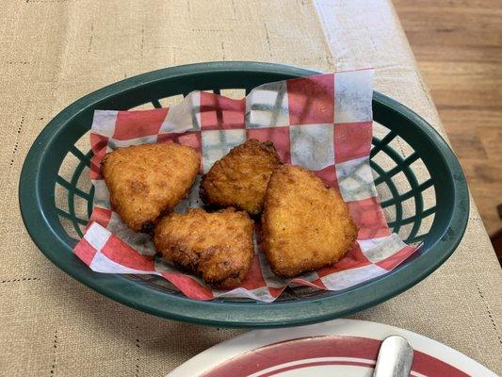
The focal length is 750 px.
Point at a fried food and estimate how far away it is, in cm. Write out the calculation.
Position in the image: (303, 222)
Endpoints: (290, 165), (315, 269)
Apparent size = sqrt((315 - 290)^2 + (269 - 165)^2) = 107 px
Real size ≈ 5.5 cm
Distance from the camera = focal length * real size / apparent size = 750 * 5.5 / 107 = 38.6 cm
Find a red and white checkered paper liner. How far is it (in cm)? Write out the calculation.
Position in the image: (297, 138)
Endpoints: (96, 194), (367, 160)
Apparent size = sqrt((367 - 96)^2 + (194 - 160)^2) = 273 px
Real size ≈ 15.2 cm
Distance from the camera = focal length * real size / apparent size = 750 * 15.2 / 273 = 41.8 cm
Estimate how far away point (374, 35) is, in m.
0.55
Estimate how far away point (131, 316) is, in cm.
37.3
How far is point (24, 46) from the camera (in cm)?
51.0
